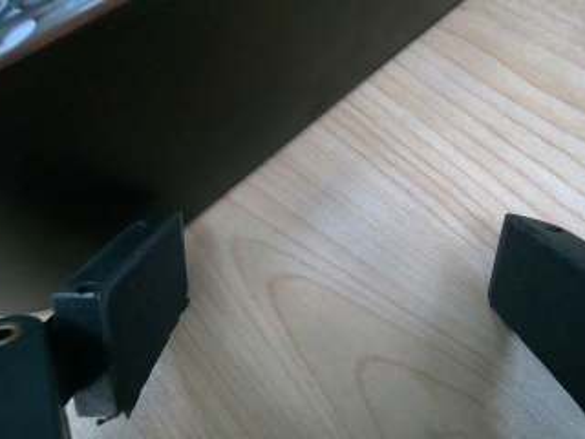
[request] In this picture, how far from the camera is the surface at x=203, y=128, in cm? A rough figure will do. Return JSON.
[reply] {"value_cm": 9}
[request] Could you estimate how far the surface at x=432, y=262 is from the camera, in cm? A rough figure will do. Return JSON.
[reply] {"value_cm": 11}
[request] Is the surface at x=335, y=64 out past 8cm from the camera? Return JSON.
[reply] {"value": true}
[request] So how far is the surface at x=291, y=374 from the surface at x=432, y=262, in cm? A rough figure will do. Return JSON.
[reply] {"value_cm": 5}
